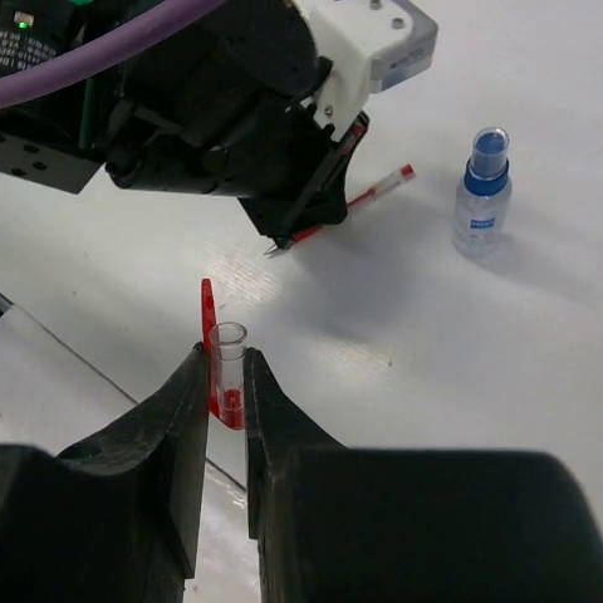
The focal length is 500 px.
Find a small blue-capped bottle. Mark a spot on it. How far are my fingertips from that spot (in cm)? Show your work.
Where the fingertips would meet: at (226, 361), depth ≈ 14.9 cm
Small blue-capped bottle: at (484, 189), depth ≈ 27.7 cm
Forward = object depth - fingertip depth = 27.7 - 14.9 = 12.8 cm
Right of the fingertips ≈ 14.1 cm
Down from the fingertips ≈ -8.1 cm
Distance = √(forward² + right² + down²) = √(12.8² + 14.1² + (-8.1)²) = 20.7 cm
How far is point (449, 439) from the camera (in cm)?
33.5
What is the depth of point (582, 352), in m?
0.322
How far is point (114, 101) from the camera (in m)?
0.208
